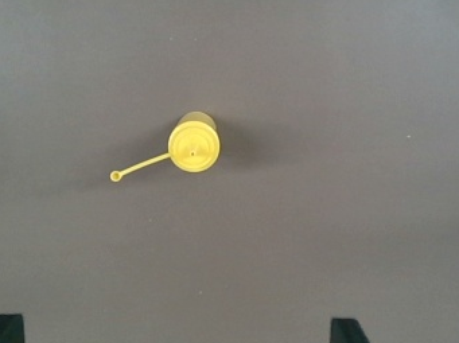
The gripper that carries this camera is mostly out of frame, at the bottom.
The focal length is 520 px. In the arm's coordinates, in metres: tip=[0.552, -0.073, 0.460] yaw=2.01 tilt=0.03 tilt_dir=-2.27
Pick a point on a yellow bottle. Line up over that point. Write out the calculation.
Yellow bottle: at (193, 147)
Where the gripper would land: (208, 154)
Error right in the image ~ -0.011 m
Error up in the image ~ 0.025 m
Image right, in the arm's axes = (cos(yaw), sin(yaw)) = (cos(2.01), sin(2.01)) = (-0.425, 0.905)
Image up, in the arm's axes = (-sin(yaw), cos(yaw)) = (-0.905, -0.425)
Move = error right * image right + error up * image up = -0.011 * (-0.425, 0.905) + 0.025 * (-0.905, -0.425) = (-0.018, -0.021) m
Target = tip + move = (0.552, -0.073) + (-0.018, -0.021) = (0.534, -0.094) m
Length of the move = sqrt((-0.018)**2 + (-0.021)**2) = 0.028 m
Lined up already (within 0.02 m)? 0.028 >= 0.02, so no
